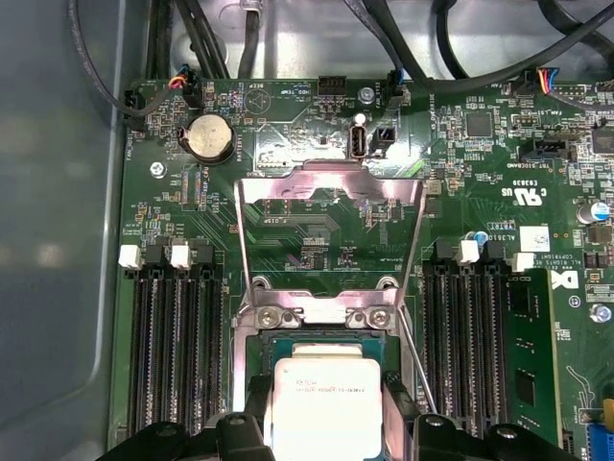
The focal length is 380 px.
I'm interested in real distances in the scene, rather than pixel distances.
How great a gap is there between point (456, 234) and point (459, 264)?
0.018 m

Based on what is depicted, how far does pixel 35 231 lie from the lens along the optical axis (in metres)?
0.120

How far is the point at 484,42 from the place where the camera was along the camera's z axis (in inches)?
7.62

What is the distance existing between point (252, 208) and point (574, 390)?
0.159 meters

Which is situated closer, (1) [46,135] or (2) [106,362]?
(1) [46,135]

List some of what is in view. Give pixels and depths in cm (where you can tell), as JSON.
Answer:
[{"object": "pale silvery square cpu", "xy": [321, 403], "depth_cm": 14.9}, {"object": "green circuit board", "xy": [479, 144], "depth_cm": 17.4}, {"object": "thin silvery square-framed cpu cover", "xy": [332, 182]}]

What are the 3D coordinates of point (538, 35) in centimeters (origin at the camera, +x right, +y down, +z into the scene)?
(12.1, -10.3, 19.4)

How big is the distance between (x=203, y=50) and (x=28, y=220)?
0.118m

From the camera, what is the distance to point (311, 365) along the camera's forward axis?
152 mm

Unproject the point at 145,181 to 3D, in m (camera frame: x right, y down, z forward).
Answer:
(-0.072, -0.024, 0.171)

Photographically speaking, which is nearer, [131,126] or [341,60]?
[131,126]

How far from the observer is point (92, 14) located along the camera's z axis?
150 mm

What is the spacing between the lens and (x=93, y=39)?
0.152 meters

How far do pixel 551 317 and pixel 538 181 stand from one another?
69mm

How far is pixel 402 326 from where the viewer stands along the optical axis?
0.530ft

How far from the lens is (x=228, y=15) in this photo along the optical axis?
20.0cm

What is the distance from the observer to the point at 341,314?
0.521 feet

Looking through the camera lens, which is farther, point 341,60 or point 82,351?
point 341,60
